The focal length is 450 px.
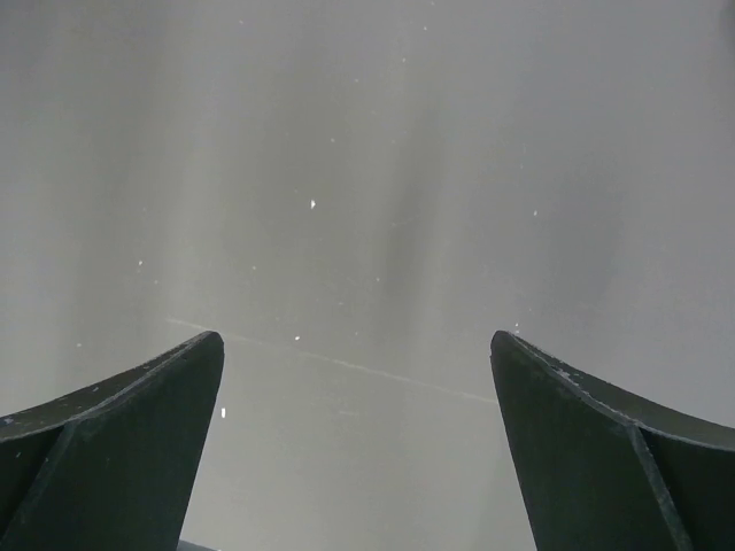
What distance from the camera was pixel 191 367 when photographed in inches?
4.72

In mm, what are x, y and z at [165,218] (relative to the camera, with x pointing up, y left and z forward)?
(50, 167, 372)

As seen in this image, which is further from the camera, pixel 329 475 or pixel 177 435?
pixel 329 475

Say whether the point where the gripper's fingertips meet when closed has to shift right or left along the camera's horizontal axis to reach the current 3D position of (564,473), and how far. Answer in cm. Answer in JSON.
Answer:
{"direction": "right", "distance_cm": 4.6}

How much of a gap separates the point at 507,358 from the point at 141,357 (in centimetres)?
34.0

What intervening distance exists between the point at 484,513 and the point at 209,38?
1.429ft

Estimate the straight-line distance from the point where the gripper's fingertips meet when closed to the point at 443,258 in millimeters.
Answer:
205

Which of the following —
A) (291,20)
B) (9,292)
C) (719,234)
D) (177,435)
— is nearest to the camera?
(177,435)

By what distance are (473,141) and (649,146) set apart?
0.408 ft

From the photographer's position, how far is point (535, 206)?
1.087ft

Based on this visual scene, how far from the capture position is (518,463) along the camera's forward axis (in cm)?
12.5

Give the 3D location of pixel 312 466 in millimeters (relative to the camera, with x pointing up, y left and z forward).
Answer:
(-151, 44, 361)

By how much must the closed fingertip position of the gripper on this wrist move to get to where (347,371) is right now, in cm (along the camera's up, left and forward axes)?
(-5.2, 1.2, 20.6)

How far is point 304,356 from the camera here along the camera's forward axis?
1.177 feet

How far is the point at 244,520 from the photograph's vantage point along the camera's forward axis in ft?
1.215

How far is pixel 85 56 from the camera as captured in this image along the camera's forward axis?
377 millimetres

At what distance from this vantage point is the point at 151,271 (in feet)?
1.230

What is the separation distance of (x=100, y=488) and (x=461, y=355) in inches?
11.38

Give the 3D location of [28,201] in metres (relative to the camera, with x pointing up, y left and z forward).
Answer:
(0.068, 0.297, 0.389)

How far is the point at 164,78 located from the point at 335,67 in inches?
5.68

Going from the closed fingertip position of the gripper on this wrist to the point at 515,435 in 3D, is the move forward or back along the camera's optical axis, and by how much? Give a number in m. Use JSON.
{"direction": "back", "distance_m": 0.022}

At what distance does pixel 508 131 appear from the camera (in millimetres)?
332

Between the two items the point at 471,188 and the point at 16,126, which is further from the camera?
the point at 16,126

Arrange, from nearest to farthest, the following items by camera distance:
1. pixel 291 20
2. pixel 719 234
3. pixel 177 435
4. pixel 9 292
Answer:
pixel 177 435, pixel 719 234, pixel 291 20, pixel 9 292

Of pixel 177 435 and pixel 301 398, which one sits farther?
pixel 301 398

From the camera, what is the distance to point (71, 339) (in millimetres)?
387

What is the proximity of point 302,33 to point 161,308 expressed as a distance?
0.821 feet
